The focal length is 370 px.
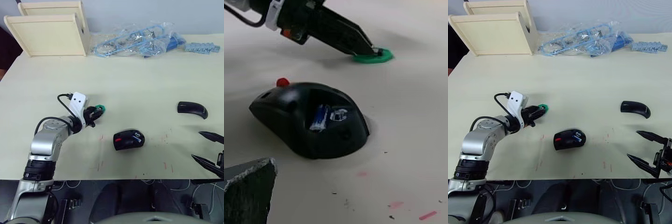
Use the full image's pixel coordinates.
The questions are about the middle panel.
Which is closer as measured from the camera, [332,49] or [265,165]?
[265,165]

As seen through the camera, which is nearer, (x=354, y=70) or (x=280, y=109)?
(x=280, y=109)

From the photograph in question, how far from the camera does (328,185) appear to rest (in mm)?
231

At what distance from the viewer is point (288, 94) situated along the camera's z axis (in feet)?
0.93

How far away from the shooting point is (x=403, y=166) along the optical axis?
0.800 feet

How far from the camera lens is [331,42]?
41.5cm

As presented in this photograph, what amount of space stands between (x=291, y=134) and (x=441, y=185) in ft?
0.36

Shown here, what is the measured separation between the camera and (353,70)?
410 millimetres

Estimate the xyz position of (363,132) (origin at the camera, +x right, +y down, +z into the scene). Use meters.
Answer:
(0.020, 0.015, 0.271)

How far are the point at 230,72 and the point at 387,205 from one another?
27.1 centimetres

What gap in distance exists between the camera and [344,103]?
10.90 inches

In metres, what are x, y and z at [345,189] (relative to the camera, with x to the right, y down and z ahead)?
(0.006, 0.048, 0.228)

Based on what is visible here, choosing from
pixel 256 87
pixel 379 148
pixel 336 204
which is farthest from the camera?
pixel 256 87

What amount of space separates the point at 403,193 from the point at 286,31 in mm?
251

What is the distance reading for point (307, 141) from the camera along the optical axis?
254 mm

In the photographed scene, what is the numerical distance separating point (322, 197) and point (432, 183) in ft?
0.23

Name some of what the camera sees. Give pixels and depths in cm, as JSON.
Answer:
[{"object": "blue-and-silver battery", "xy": [317, 117], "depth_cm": 26.4}]

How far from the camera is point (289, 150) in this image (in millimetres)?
274
